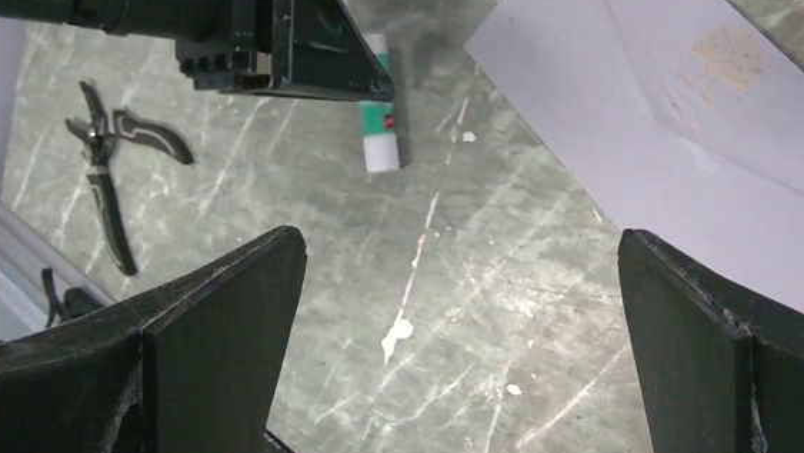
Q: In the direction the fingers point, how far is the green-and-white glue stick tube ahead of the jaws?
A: 6.4 inches
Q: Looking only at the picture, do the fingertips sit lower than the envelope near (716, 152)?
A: yes
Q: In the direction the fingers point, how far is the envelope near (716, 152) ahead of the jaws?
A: 4.2 inches
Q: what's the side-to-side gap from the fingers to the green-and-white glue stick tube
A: 2.2 inches to the left
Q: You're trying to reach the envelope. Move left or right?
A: right
